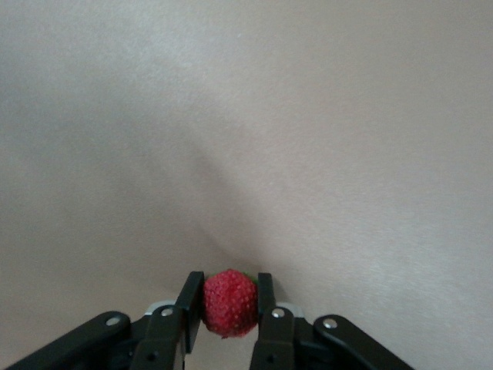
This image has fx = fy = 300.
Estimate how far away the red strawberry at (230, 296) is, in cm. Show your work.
Real span ~ 3.1 cm
Endpoints: (230, 269), (230, 336)
Span in the image = 336 - 269 = 67 px
Depth = focal length * real span / span in the image = 300 * 3.1 / 67 = 13.9 cm
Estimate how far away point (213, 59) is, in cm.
16.0
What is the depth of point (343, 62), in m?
0.158
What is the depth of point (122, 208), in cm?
16.2
